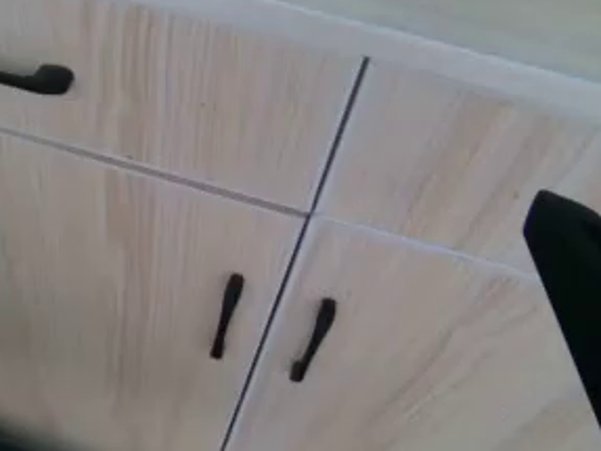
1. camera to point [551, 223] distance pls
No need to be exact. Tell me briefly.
I'd say 5 in.
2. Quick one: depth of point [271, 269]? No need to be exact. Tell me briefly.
21 in from the camera.
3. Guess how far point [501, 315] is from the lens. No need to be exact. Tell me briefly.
I'd say 21 in.
